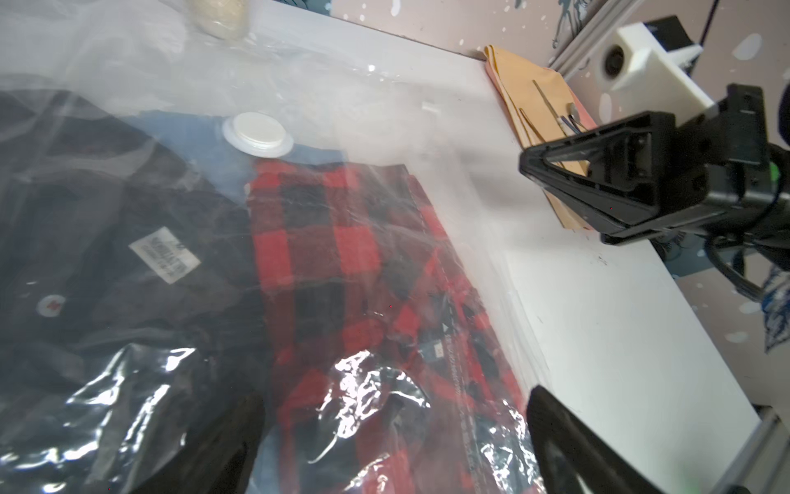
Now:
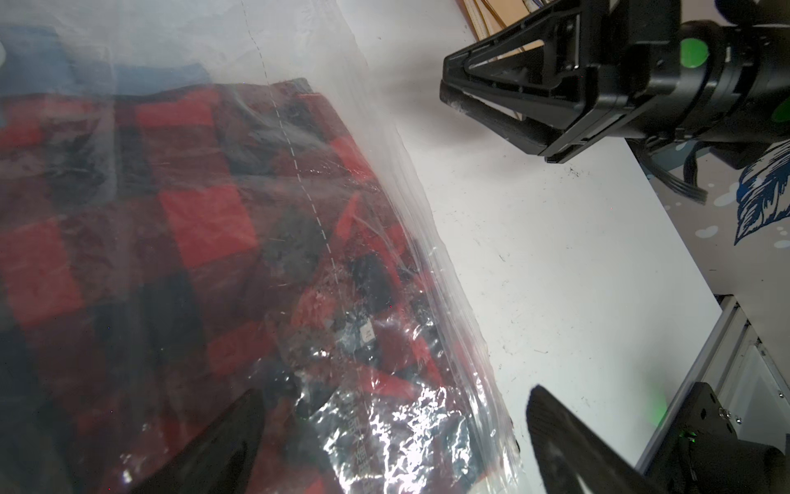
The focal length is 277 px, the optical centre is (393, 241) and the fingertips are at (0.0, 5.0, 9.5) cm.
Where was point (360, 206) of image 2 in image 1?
[440, 255]
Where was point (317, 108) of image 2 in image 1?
[412, 185]
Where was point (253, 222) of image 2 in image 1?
[376, 253]
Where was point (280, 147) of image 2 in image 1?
[392, 208]
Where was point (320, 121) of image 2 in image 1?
[414, 194]
